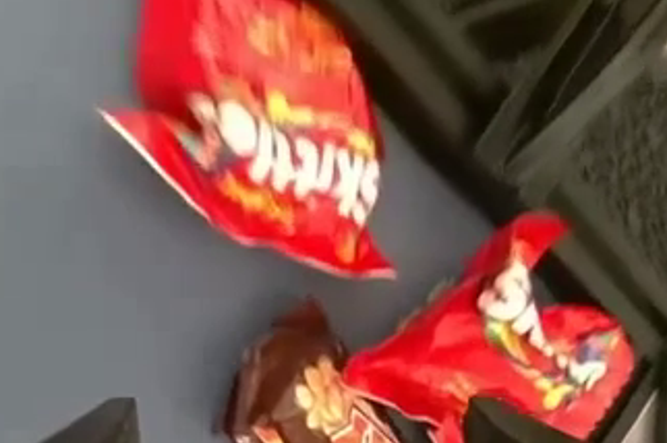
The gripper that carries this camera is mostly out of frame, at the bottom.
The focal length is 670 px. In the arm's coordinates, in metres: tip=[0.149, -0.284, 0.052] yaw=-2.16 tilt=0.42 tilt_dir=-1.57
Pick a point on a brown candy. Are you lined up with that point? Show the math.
Brown candy: at (311, 433)
Going straight down, the gripper lands at: (200, 356)
Error right in the picture ~ 0.021 m
Error up in the picture ~ -0.015 m
Picture right, in the arm's axes = (cos(yaw), sin(yaw)) = (cos(-2.16), sin(-2.16)) = (-0.556, -0.831)
Picture up, in the arm's axes = (-sin(yaw), cos(yaw)) = (0.831, -0.556)
Move = error right * picture right + error up * picture up = 0.021 * (-0.556, -0.831) + (-0.015) * (0.831, -0.556) = (-0.024, -0.009) m
New position = tip + move = (0.149, -0.284) + (-0.024, -0.009) = (0.125, -0.293) m
Length of the move = sqrt((-0.024)**2 + (-0.009)**2) = 0.026 m
Lined up (within 0.02 m)? 0.026 >= 0.02, so no
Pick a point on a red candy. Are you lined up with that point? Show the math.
Red candy: at (251, 131)
Going straight down, the gripper lands at: (200, 356)
Error right in the picture ~ 0.004 m
Error up in the picture ~ 0.051 m
Picture right, in the arm's axes = (cos(yaw), sin(yaw)) = (cos(-2.16), sin(-2.16)) = (-0.556, -0.831)
Picture up, in the arm's axes = (-sin(yaw), cos(yaw)) = (0.831, -0.556)
Move = error right * picture right + error up * picture up = 0.004 * (-0.556, -0.831) + 0.051 * (0.831, -0.556) = (0.040, -0.032) m
New position = tip + move = (0.149, -0.284) + (0.040, -0.032) = (0.189, -0.316) m
Length of the move = sqrt(0.040**2 + (-0.032)**2) = 0.051 m
Lined up (within 0.02 m)? 0.051 >= 0.02, so no
